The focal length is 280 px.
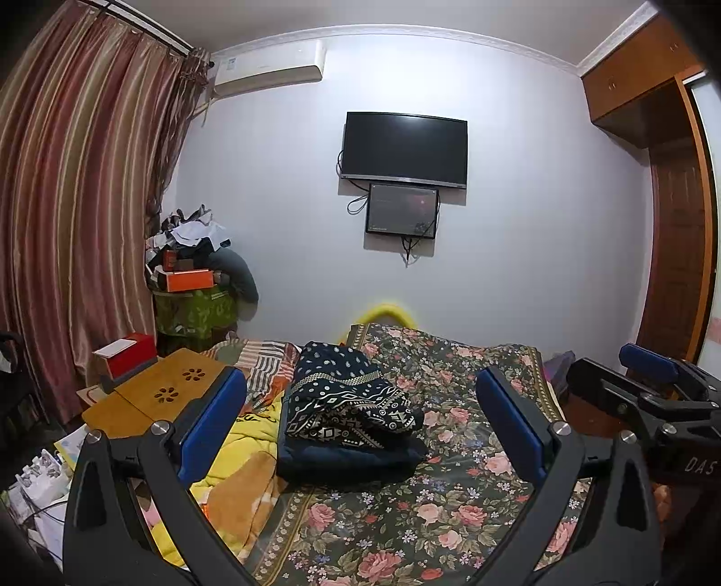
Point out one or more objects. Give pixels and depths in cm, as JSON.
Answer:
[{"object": "floral bedspread", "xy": [450, 518], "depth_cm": 31.1}]

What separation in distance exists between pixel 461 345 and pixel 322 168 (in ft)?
4.252

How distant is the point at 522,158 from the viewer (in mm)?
1400

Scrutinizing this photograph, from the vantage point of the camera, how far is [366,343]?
86.9 centimetres

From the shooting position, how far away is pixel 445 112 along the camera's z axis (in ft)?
4.637

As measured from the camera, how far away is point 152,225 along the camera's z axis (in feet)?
5.075

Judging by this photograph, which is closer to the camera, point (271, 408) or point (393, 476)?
point (393, 476)

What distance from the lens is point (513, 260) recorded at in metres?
1.536

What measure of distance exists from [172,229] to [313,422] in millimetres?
1546

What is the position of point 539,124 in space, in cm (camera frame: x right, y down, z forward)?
(119.9, -112.2, 132.7)

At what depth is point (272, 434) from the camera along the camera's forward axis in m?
0.529

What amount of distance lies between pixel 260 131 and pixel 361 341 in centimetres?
159.5

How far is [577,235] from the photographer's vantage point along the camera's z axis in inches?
56.48

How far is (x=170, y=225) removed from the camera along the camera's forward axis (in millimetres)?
1420

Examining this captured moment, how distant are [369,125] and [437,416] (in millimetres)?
1531

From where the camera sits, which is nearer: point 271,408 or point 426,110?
point 271,408

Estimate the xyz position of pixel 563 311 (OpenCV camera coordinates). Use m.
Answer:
(1.401, 0.146, 1.544)

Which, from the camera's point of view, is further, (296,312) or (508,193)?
(296,312)
